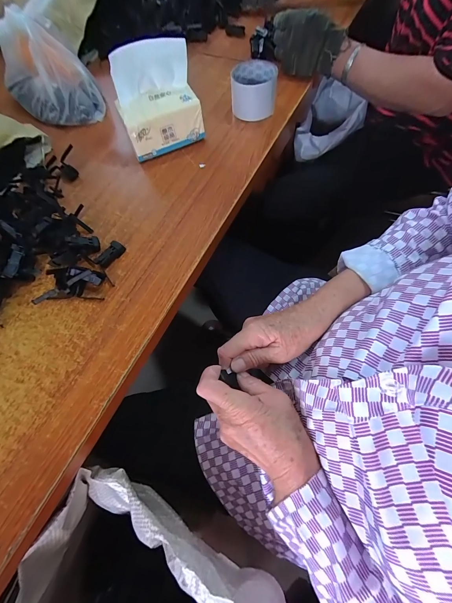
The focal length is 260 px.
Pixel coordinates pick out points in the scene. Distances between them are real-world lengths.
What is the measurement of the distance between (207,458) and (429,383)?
0.31 meters

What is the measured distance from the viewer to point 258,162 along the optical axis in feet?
1.51

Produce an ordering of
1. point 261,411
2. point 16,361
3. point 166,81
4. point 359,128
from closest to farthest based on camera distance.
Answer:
point 261,411, point 16,361, point 166,81, point 359,128

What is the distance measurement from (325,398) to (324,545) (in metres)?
0.11

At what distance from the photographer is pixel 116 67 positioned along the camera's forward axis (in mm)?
410

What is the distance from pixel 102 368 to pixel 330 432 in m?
0.27

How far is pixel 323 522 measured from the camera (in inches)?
8.38

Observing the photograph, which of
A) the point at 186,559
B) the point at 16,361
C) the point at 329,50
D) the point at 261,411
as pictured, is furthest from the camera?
the point at 329,50

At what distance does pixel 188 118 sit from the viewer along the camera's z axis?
0.45 meters

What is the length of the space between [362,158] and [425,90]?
0.16 metres

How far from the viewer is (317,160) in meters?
0.65

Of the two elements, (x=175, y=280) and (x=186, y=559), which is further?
(x=175, y=280)

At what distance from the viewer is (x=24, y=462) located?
0.29m

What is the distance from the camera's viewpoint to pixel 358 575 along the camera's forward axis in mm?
198

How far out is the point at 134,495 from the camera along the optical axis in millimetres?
322

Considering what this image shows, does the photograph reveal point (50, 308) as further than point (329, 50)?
No

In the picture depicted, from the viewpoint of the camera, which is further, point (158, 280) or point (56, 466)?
point (158, 280)

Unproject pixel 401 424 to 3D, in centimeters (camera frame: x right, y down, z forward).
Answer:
(12.5, 8.8, 18.7)

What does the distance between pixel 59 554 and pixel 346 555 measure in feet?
1.29

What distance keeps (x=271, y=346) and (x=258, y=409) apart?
69 mm

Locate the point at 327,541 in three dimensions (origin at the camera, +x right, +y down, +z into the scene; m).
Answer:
(0.082, 0.192, 0.210)

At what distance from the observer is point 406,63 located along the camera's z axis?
1.497 ft

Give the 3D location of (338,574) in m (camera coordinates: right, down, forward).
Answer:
(0.085, 0.207, 0.199)
